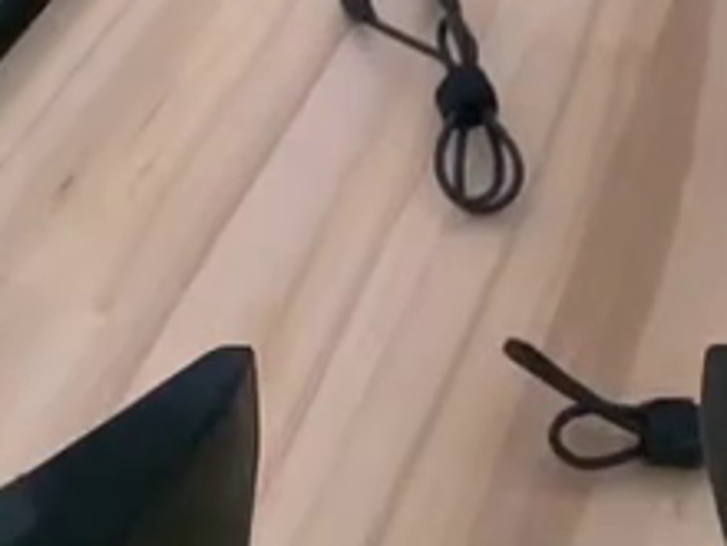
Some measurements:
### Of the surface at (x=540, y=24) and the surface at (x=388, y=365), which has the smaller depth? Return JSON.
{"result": "surface at (x=388, y=365)"}

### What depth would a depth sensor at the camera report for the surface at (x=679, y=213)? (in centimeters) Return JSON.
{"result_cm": 35.2}

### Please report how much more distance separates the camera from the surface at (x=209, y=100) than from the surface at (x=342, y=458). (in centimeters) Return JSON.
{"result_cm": 9.0}

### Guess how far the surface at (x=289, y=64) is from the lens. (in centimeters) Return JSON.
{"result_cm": 41.4}

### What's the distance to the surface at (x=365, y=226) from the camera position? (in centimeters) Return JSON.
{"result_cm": 36.4}

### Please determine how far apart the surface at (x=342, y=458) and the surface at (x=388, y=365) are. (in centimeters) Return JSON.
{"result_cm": 3.3}

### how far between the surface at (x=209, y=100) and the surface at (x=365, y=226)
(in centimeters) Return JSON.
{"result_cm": 8.9}

